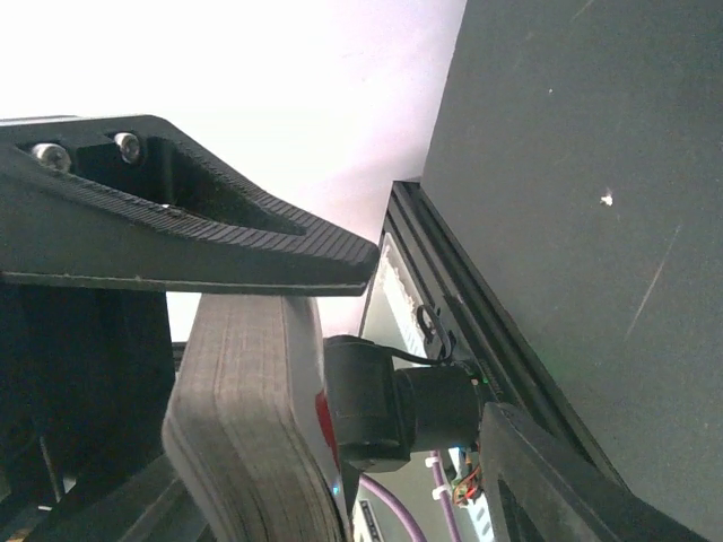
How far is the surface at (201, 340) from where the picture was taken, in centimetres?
About 6.4 centimetres.
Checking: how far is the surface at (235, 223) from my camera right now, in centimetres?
About 10.2 centimetres.
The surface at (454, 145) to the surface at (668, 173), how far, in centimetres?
About 22.7 centimetres.
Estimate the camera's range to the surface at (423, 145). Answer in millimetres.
About 540 millimetres.
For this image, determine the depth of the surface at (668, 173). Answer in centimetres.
About 20.0 centimetres.
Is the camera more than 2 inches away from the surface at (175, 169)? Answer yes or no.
Yes.
